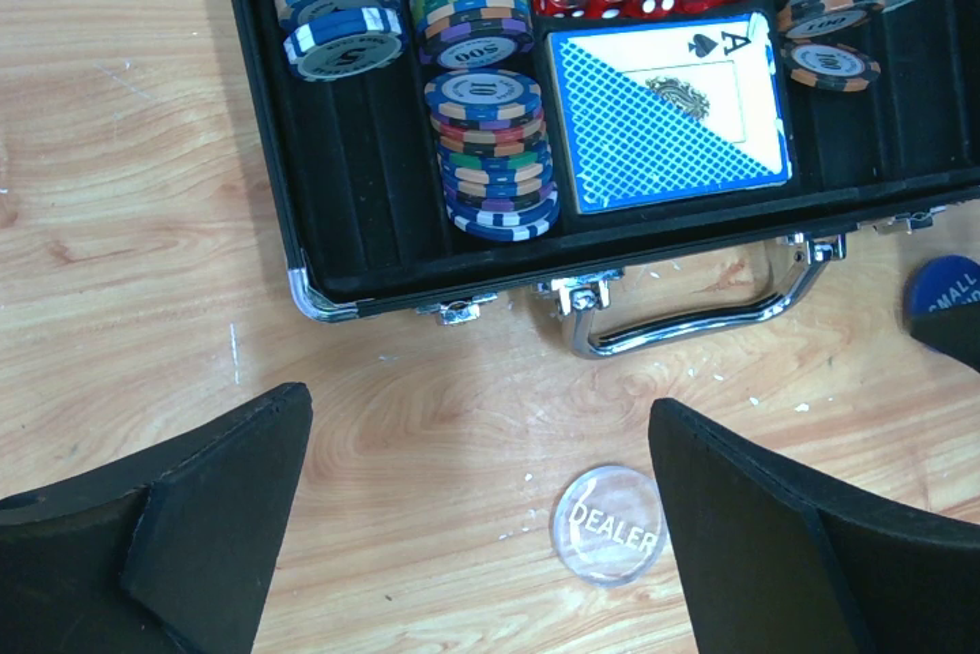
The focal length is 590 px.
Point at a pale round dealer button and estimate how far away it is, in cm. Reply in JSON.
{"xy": [609, 527], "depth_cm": 24.8}
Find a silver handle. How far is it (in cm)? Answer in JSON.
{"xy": [596, 346], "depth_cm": 23.4}
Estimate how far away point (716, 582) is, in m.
0.106
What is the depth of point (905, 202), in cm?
23.4
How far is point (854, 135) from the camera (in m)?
0.243
